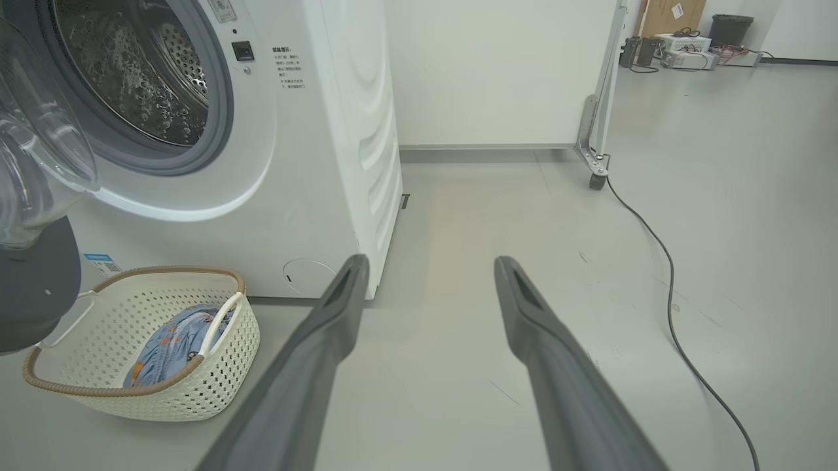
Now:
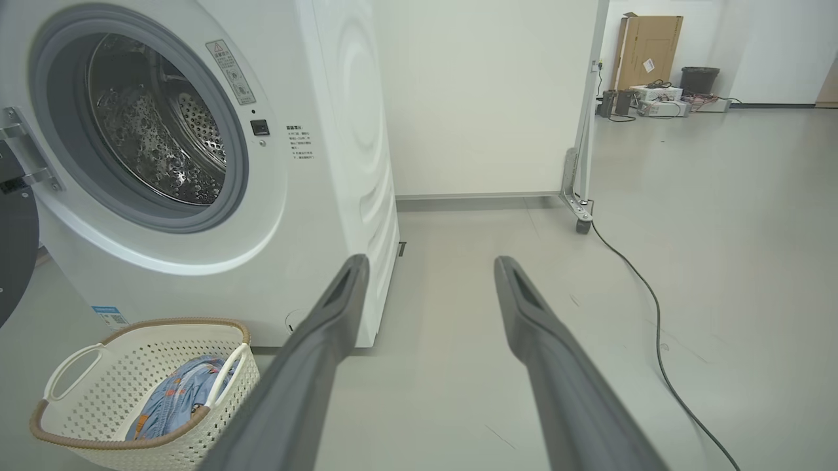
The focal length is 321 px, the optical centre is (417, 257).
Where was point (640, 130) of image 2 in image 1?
[662, 82]
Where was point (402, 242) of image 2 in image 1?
[405, 194]
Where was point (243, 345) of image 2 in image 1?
[238, 294]
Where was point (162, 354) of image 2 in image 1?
[158, 302]
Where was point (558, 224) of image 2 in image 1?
[570, 178]
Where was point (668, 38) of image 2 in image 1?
out of view
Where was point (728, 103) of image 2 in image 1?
[758, 57]
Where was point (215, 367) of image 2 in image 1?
[211, 316]
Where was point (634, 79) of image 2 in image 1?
[660, 26]
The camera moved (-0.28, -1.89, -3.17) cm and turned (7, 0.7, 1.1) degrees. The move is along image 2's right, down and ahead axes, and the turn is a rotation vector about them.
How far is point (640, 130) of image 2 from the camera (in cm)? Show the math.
Same point in image 1: (662, 82)
Lens distortion: too large to triangulate
Depth by eye ≈ 199.6 cm
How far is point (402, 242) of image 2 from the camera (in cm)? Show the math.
Same point in image 1: (405, 194)
Lens distortion: small
With the camera's turn undone = (405, 194) rotated by (-7, -0.7, -1.1) degrees = (400, 234)
Disparity in y = 234 - 242 = -8 px, too small to triangulate
Depth by eye ≈ 103.6 cm
